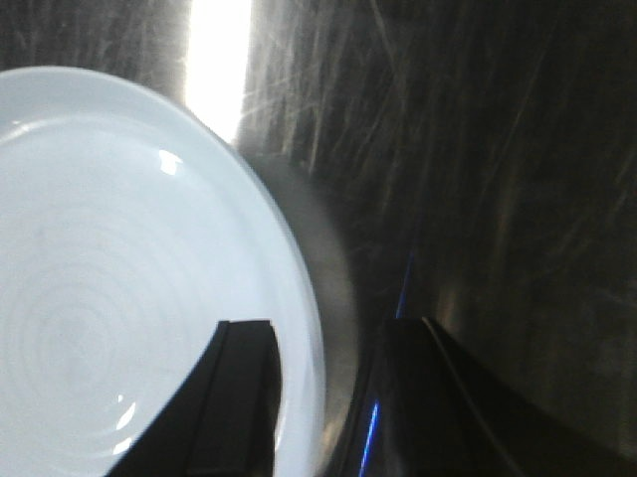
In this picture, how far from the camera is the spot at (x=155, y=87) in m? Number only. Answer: 0.179
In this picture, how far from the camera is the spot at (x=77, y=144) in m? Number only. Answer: 0.184
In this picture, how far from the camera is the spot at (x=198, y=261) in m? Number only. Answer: 0.174
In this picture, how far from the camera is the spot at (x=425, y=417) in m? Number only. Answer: 0.076
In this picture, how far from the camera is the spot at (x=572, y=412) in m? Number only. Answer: 0.145
